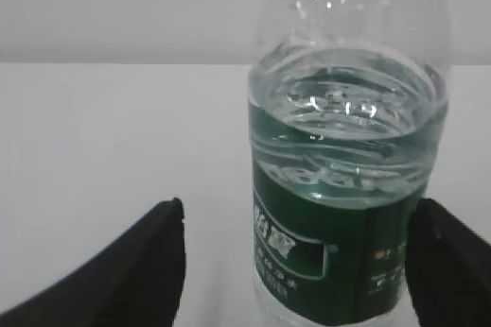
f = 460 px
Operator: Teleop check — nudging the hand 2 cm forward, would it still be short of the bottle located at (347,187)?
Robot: No
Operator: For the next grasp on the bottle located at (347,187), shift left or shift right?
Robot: Right
